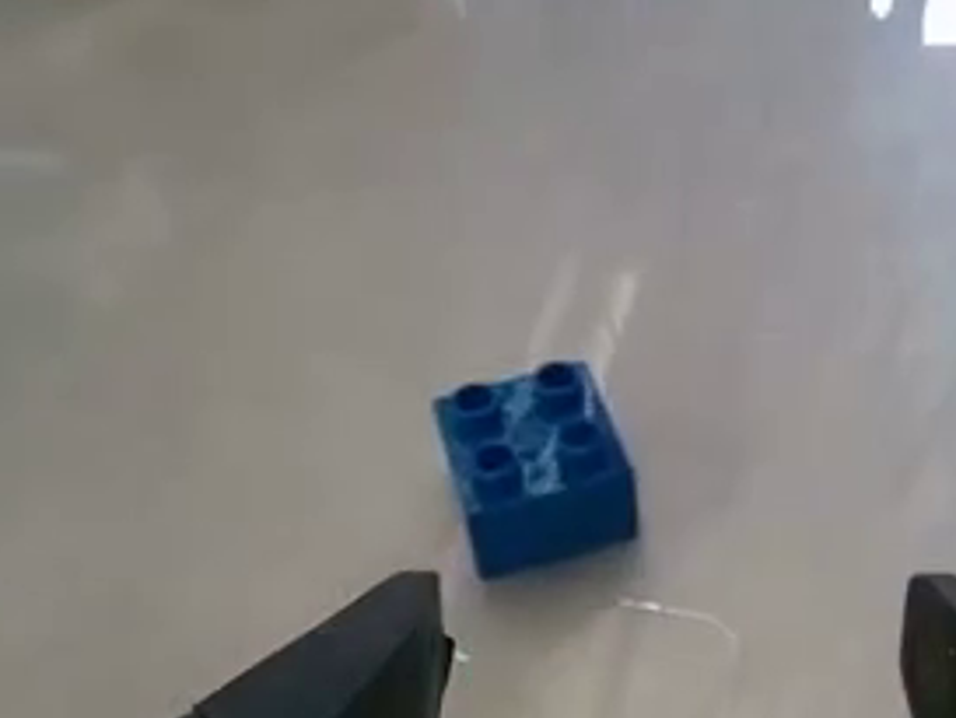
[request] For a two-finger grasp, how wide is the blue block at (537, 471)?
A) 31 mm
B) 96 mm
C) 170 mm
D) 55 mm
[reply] A) 31 mm
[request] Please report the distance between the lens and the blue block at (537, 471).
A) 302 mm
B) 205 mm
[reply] B) 205 mm
